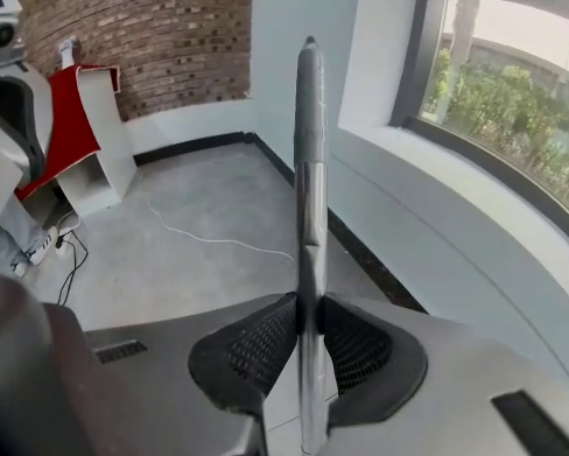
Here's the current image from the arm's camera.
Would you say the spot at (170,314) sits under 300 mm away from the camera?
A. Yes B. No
B
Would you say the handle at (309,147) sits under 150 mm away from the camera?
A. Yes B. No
A
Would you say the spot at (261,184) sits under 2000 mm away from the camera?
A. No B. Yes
B
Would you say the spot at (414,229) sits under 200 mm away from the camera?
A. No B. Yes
A
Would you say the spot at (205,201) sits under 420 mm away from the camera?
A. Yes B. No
B
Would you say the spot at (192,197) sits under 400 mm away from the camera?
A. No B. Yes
A
